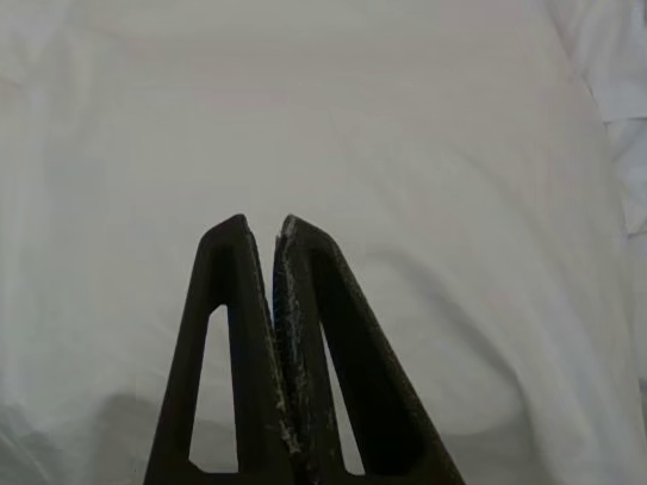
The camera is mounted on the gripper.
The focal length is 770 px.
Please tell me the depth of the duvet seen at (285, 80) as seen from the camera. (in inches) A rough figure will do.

Approximately 20 inches

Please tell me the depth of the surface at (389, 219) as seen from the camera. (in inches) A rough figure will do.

Approximately 17 inches

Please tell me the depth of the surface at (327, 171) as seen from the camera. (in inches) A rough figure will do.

Approximately 18 inches

